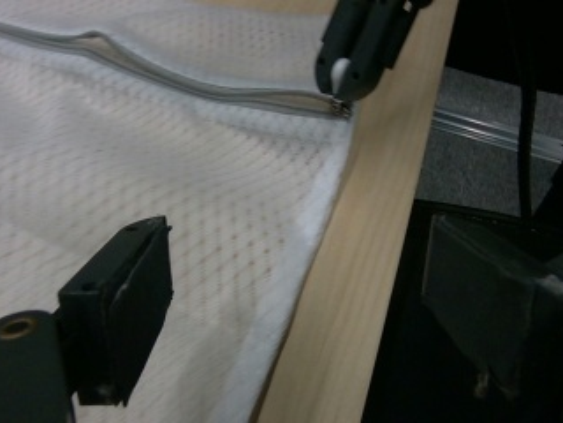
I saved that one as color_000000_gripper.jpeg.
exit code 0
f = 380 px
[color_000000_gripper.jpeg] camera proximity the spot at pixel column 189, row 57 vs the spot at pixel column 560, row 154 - the spot at pixel column 189, row 57
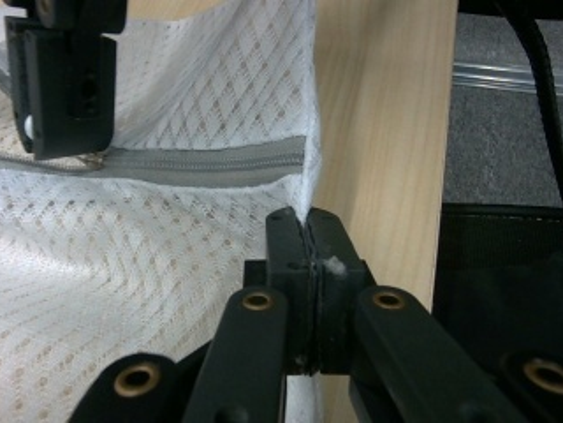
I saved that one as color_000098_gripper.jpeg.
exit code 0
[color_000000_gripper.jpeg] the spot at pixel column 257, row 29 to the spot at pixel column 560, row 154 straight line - 91.0 cm
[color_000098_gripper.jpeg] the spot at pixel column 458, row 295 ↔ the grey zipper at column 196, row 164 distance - 14.1 cm
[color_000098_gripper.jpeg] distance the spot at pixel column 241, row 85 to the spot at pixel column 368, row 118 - 5.3 cm
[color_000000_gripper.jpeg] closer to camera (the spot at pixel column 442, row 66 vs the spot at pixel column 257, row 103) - the spot at pixel column 257, row 103
